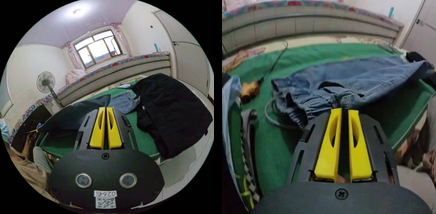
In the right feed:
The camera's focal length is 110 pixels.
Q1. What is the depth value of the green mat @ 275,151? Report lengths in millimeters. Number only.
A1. 240

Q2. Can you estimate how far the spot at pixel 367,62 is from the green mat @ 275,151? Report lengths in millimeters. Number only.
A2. 591

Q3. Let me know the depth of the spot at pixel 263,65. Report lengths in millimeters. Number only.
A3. 431

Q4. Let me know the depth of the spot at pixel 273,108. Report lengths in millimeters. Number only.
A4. 310

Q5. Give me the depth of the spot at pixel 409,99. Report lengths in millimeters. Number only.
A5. 412

